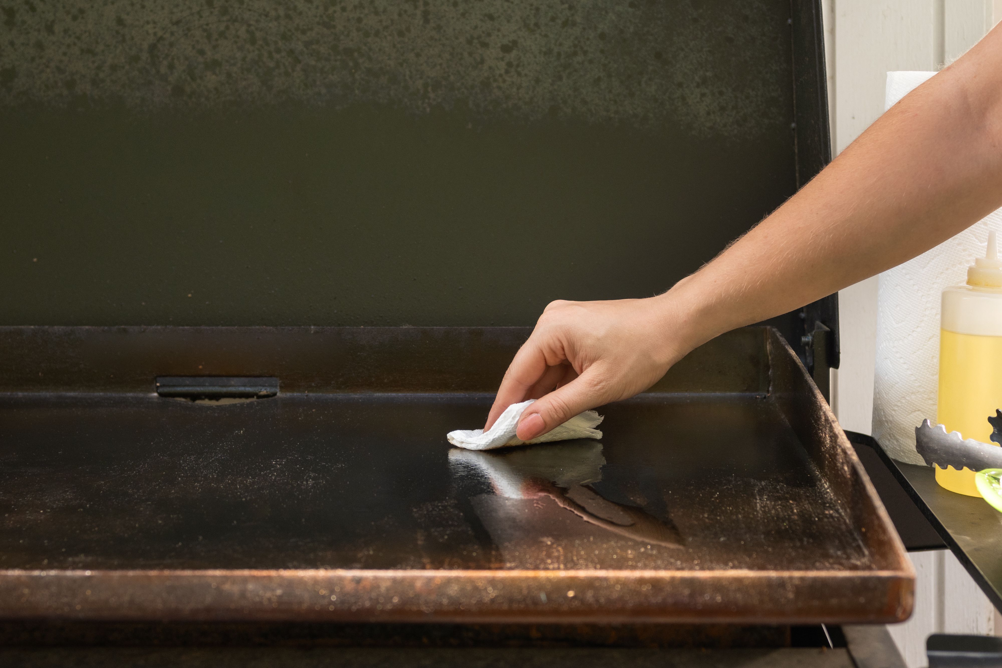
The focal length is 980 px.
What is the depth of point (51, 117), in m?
0.71
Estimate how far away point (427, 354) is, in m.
0.67
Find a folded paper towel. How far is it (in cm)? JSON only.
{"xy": [510, 427], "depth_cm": 55.0}
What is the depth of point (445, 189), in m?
0.71
